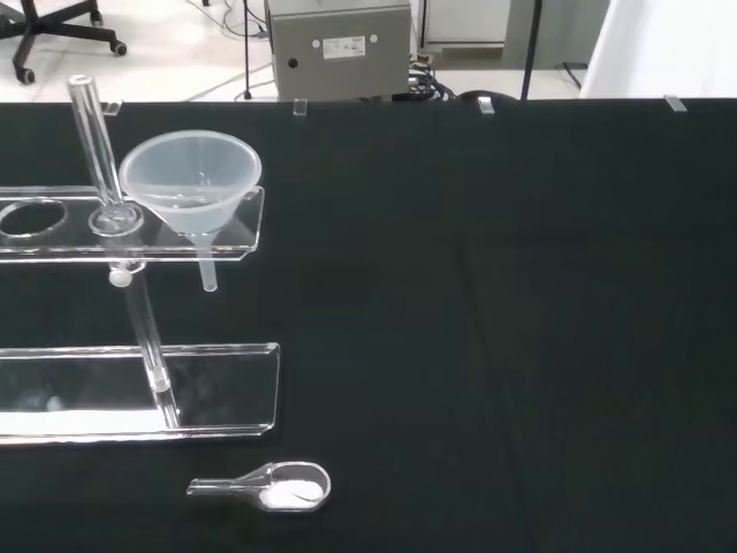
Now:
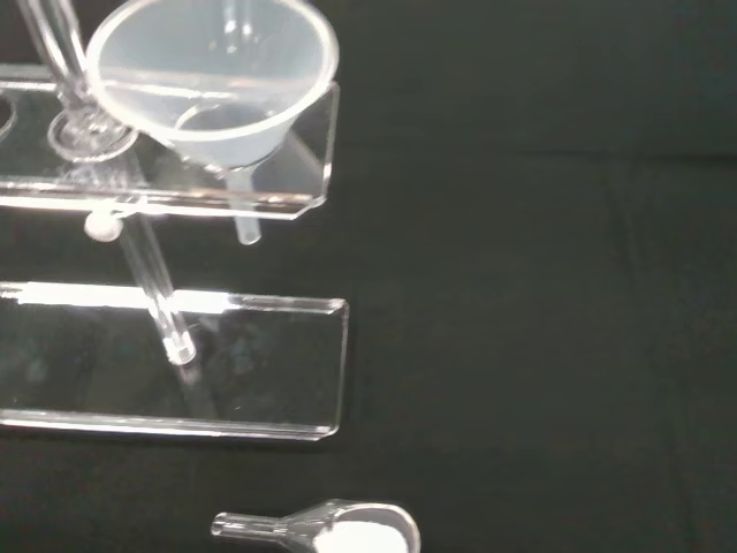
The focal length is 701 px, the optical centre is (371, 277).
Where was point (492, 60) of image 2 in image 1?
[382, 182]
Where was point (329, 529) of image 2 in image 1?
[269, 483]
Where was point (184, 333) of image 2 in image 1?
[163, 369]
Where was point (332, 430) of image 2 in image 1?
[270, 425]
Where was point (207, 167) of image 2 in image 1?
[185, 235]
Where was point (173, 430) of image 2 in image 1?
[152, 436]
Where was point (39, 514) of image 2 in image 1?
[61, 493]
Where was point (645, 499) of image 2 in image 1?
[485, 455]
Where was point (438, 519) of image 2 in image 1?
[344, 476]
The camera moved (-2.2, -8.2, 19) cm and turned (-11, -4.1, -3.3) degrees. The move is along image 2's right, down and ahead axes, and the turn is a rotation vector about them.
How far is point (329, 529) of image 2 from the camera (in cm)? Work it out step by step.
In image 1: (269, 483)
Lens distortion: small
With the camera's turn undone = (269, 483) rotated by (11, 4.1, 3.3) degrees = (315, 337)
Disparity in y = 337 − 529 = -192 px
Pixels from centre = 337 − 277 = 60 px
Depth = (focal length × move down − pixels from centre × move ahead) / disparity = (701 × (-8.2) − 60 × 19) / (-192) = (-5748.2 − 1140) / (-192) = -6888.2 / (-192) = 35.9 cm
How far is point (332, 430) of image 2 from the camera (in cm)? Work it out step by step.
In image 1: (270, 425)
Lens distortion: small
With the camera's turn undone = (270, 425) rotated by (11, 4.1, 3.3) degrees = (318, 283)
Disparity in y = 283 − 430 = -147 px
Pixels from centre = 283 − 277 = 6 px
Depth = (focal length × move down − pixels from centre × move ahead) / disparity = (701 × (-8.2) − 6 × 19) / (-147) = (-5748.2 − 114) / (-147) = -5862.2 / (-147) = 39.9 cm
